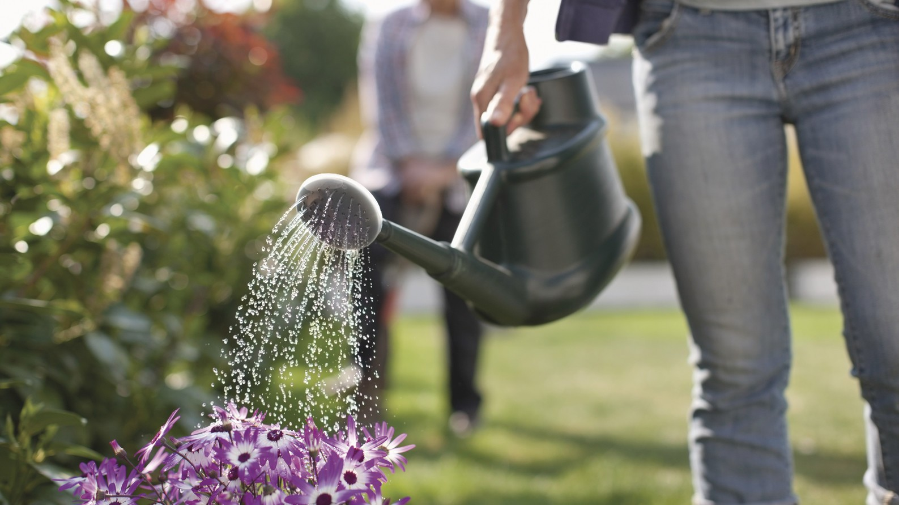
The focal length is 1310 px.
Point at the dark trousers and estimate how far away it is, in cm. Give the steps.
Pixel: (453, 319)
Edge pixels: (376, 192), (451, 410)
Size in pixels = √((451 - 376)² + (410 - 192)²) = 231 px
Physical size ≈ 72.4 cm
Depth = focal length · physical size / size in pixels = 1310 · 72.4 / 231 = 410.6 cm
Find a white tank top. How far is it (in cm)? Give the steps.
Pixel: (437, 82)
Edge pixels: (431, 154), (442, 17)
Size in pixels = √((442 - 431)² + (154 - 17)²) = 137 px
Physical size ≈ 43.1 cm
Depth = focal length · physical size / size in pixels = 1310 · 43.1 / 137 = 412.1 cm
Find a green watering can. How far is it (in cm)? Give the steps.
Pixel: (512, 212)
Edge pixels: (324, 241), (623, 190)
Size in pixels = √((623 - 324)² + (241 - 190)²) = 303 px
Physical size ≈ 58.8 cm
Depth = focal length · physical size / size in pixels = 1310 · 58.8 / 303 = 254.2 cm
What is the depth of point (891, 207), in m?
2.46
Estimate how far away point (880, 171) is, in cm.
246.1
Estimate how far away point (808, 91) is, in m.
2.52
